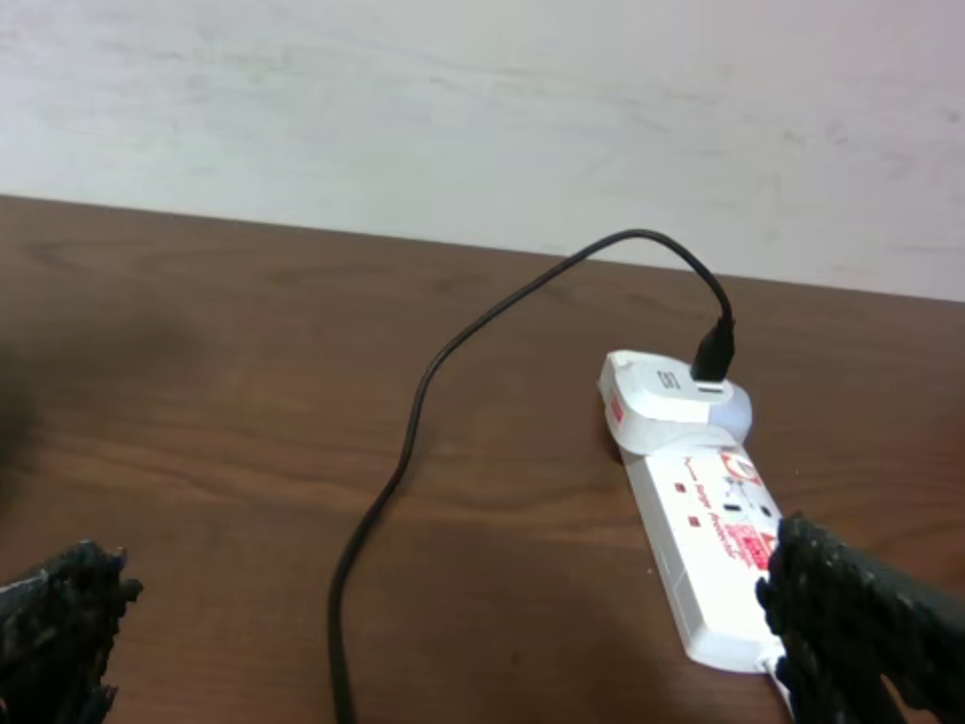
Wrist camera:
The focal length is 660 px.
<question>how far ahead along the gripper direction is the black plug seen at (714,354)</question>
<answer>roughly 269 mm</answer>
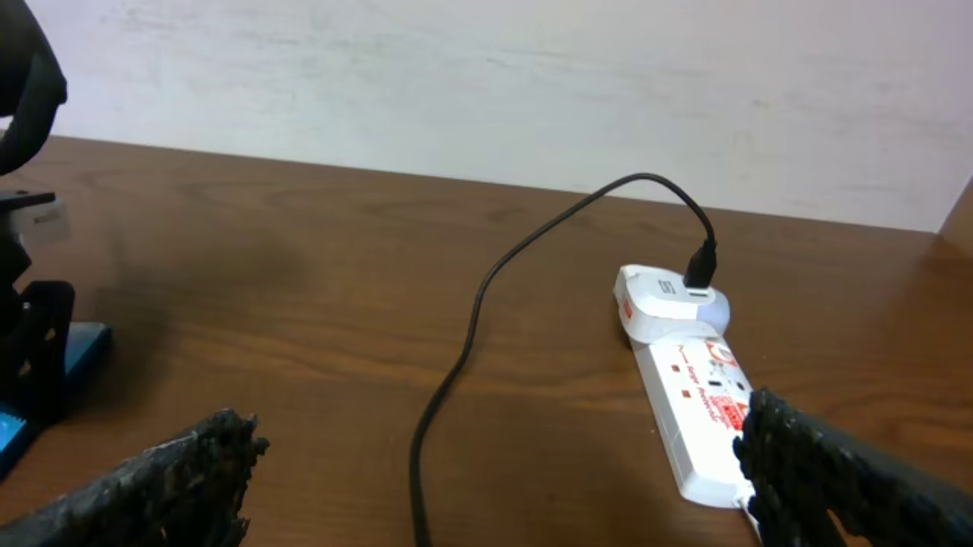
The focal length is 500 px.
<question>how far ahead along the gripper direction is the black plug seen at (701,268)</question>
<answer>roughly 262 mm</answer>
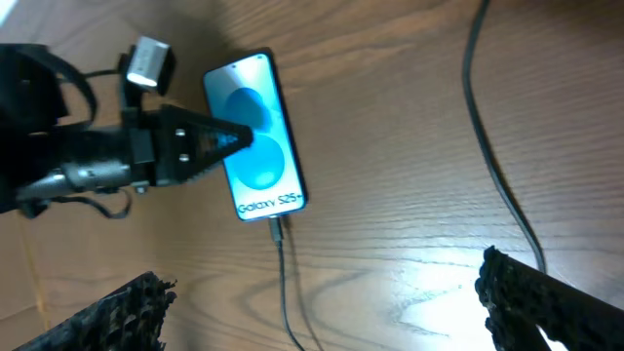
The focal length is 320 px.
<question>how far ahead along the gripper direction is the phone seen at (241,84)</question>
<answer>roughly 255 mm</answer>
